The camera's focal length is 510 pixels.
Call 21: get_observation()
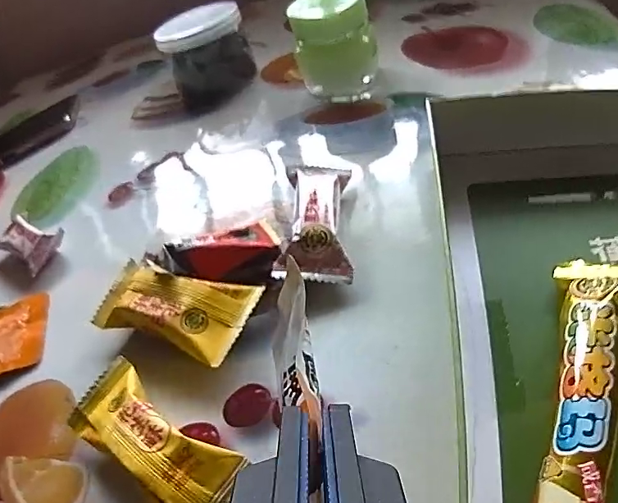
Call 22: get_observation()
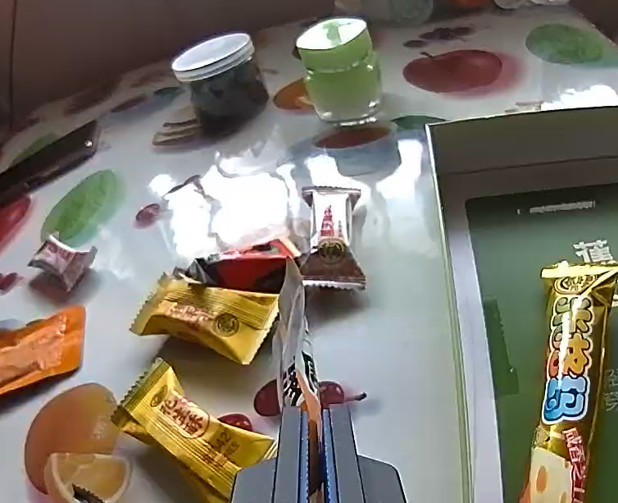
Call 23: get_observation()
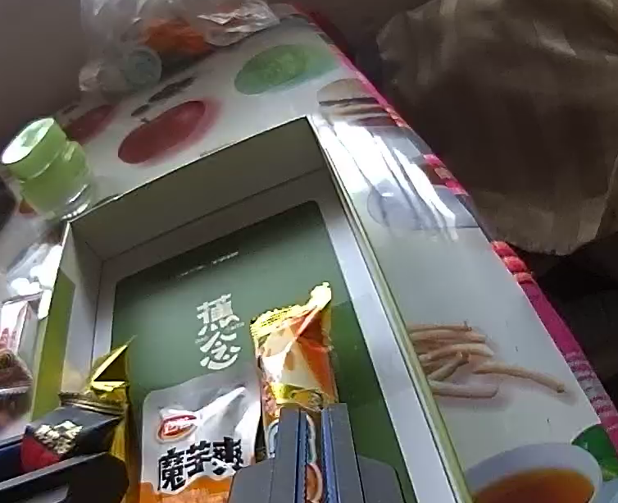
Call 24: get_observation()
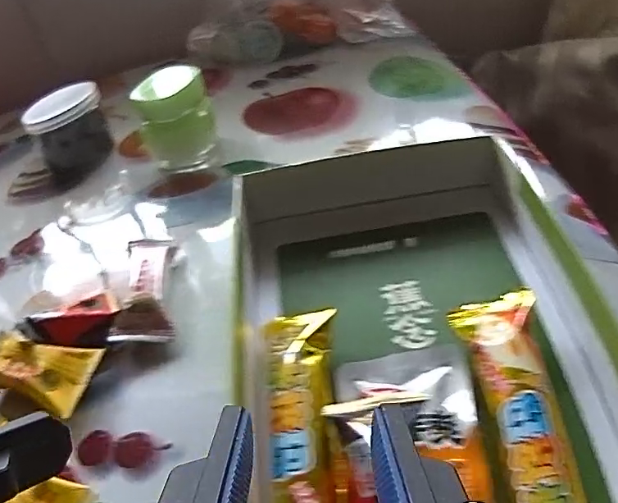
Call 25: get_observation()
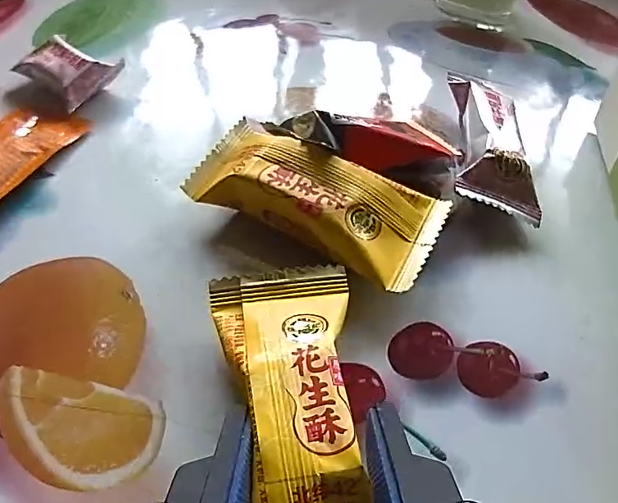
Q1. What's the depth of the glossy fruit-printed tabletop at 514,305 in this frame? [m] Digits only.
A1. 0.150

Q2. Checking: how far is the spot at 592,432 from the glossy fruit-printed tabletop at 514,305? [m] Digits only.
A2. 0.047

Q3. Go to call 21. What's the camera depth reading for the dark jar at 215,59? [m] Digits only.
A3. 0.361

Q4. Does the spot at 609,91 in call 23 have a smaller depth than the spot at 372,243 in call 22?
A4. no

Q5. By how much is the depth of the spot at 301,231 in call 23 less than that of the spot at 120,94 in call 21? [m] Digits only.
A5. 0.204

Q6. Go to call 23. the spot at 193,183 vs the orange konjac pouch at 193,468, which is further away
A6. spot at 193,183

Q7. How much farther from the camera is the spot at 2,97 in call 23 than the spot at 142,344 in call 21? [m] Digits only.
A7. 0.350

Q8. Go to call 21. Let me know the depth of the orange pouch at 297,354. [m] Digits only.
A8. 0.136

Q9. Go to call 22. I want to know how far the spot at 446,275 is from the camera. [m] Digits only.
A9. 0.233

